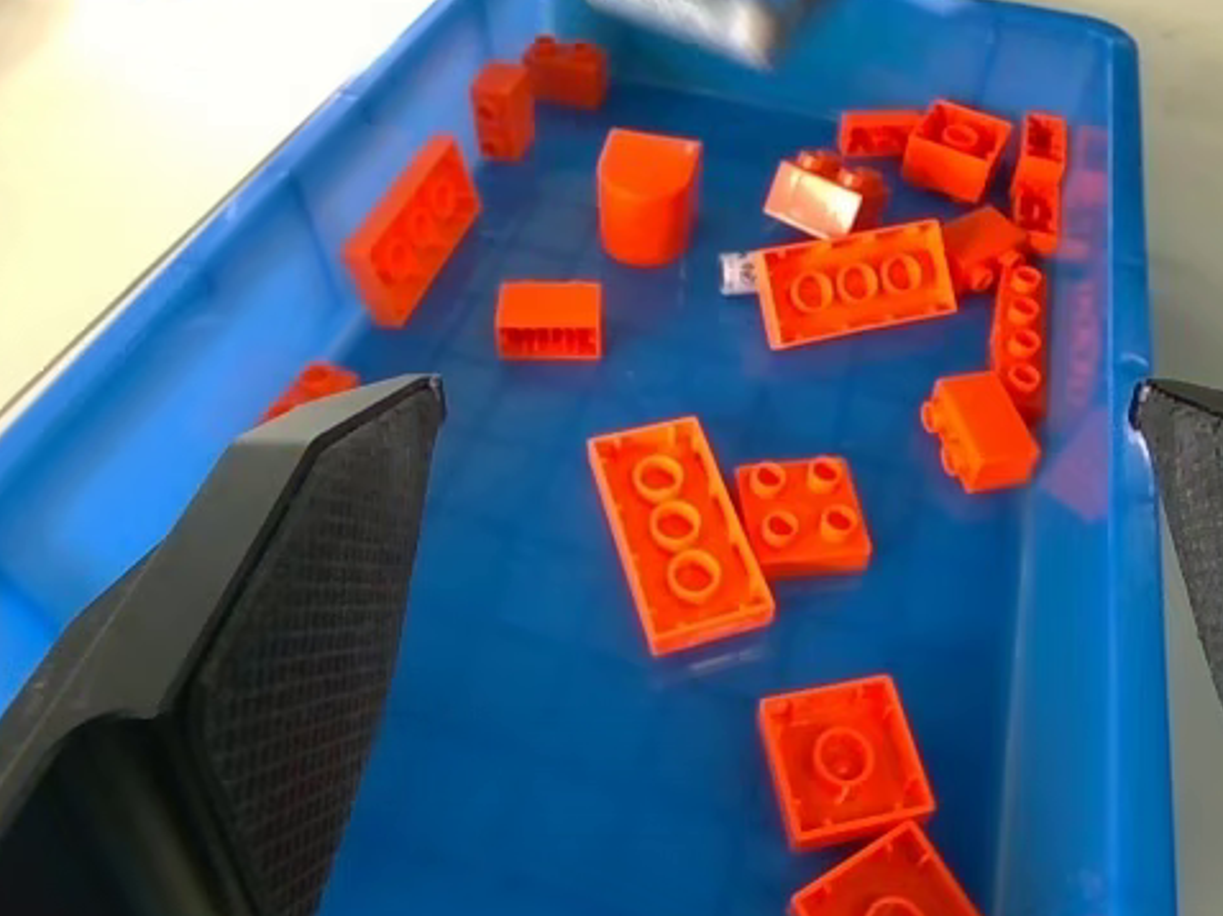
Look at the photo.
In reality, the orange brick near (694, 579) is 1.2 inches wide.
